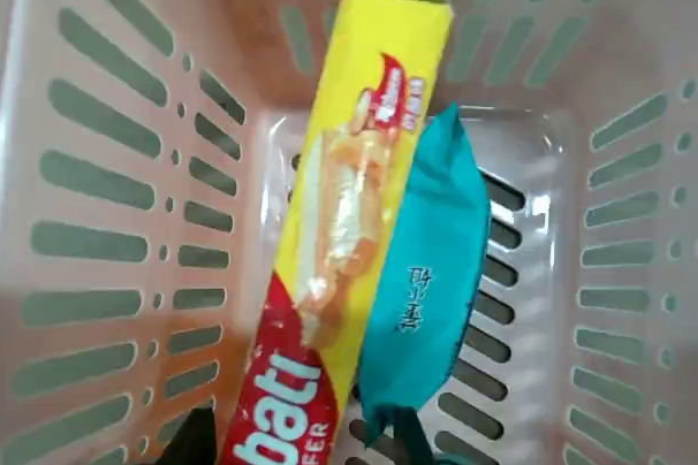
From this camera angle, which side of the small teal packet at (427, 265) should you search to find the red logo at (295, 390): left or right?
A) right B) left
B) left
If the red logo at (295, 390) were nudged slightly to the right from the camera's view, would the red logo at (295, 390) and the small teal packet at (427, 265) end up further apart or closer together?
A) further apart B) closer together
B) closer together
